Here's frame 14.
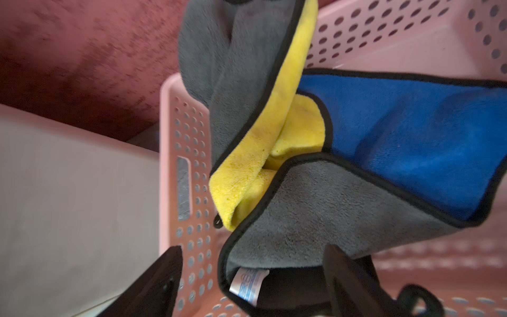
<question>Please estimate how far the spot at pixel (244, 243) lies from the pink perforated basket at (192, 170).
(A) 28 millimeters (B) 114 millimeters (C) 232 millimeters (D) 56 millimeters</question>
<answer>(B) 114 millimeters</answer>
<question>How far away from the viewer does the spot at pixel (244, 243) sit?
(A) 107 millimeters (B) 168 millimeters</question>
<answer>(B) 168 millimeters</answer>
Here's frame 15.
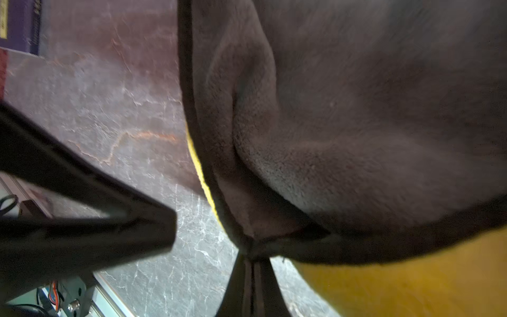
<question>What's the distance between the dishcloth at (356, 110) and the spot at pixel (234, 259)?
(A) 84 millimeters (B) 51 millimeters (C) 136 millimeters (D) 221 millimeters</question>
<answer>(C) 136 millimeters</answer>
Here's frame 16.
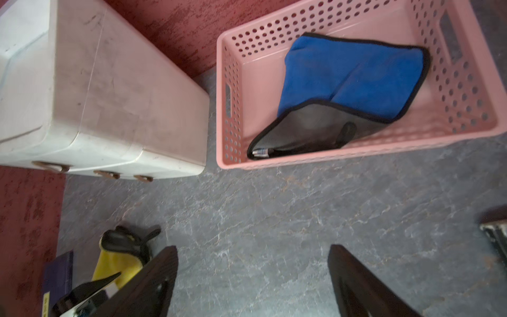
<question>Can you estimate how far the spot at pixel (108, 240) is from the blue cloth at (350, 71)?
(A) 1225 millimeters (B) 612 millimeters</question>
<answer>(B) 612 millimeters</answer>
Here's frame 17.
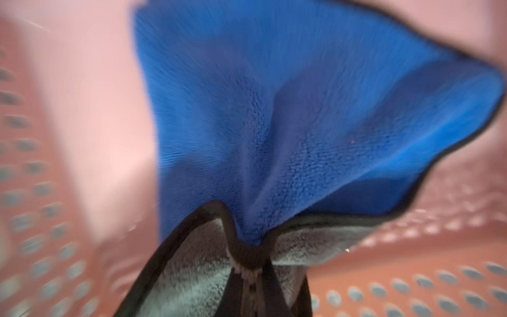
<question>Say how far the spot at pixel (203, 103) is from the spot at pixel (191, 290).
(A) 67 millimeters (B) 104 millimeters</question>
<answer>(B) 104 millimeters</answer>
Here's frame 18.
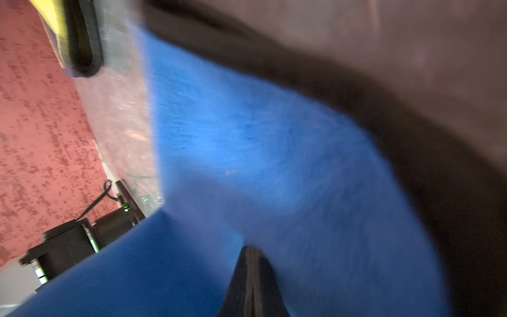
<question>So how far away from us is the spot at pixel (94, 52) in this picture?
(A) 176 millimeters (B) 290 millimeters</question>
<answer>(A) 176 millimeters</answer>
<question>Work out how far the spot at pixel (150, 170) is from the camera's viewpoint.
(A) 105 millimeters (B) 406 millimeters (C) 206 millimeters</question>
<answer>(C) 206 millimeters</answer>
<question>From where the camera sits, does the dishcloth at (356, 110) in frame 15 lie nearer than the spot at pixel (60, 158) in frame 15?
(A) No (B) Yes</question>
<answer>(A) No</answer>
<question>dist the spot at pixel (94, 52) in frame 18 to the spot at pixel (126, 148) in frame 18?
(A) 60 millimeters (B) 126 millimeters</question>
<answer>(B) 126 millimeters</answer>
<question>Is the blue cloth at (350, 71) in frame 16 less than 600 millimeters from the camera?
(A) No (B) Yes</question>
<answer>(B) Yes</answer>
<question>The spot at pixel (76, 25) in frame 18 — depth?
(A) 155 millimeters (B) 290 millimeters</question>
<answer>(A) 155 millimeters</answer>
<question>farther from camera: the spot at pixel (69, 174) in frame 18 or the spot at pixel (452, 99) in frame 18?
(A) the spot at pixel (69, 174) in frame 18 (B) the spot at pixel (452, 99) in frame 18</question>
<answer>(A) the spot at pixel (69, 174) in frame 18</answer>
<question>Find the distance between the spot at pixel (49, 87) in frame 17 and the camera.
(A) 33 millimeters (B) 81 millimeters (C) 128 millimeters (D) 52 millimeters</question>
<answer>(C) 128 millimeters</answer>
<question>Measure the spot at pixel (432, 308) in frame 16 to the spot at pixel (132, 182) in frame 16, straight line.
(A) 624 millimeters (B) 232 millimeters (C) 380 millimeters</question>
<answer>(A) 624 millimeters</answer>
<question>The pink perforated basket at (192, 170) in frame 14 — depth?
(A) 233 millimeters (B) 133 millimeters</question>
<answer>(A) 233 millimeters</answer>
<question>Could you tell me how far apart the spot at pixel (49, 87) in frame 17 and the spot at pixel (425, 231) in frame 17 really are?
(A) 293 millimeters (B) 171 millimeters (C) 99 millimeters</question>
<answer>(A) 293 millimeters</answer>
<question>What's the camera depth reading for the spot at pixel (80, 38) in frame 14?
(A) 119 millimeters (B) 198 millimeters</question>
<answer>(B) 198 millimeters</answer>
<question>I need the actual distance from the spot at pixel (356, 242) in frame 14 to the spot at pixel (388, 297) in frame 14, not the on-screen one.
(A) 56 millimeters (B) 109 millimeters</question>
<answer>(B) 109 millimeters</answer>
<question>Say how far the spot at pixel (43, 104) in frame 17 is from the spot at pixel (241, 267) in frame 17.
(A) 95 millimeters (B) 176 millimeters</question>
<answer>(B) 176 millimeters</answer>
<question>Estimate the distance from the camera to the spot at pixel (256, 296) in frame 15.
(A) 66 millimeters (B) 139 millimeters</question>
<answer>(A) 66 millimeters</answer>
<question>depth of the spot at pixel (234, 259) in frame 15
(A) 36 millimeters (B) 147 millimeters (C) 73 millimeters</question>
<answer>(B) 147 millimeters</answer>
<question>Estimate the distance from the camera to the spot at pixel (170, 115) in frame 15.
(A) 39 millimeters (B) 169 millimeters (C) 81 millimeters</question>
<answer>(B) 169 millimeters</answer>
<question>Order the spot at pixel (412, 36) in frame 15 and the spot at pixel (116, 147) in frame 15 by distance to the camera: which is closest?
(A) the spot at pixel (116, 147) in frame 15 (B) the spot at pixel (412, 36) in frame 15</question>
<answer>(B) the spot at pixel (412, 36) in frame 15</answer>
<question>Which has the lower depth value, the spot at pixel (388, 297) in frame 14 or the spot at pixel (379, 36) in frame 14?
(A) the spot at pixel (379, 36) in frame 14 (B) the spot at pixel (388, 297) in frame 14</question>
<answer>(B) the spot at pixel (388, 297) in frame 14</answer>
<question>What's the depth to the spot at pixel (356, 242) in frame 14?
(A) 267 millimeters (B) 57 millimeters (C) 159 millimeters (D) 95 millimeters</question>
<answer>(C) 159 millimeters</answer>
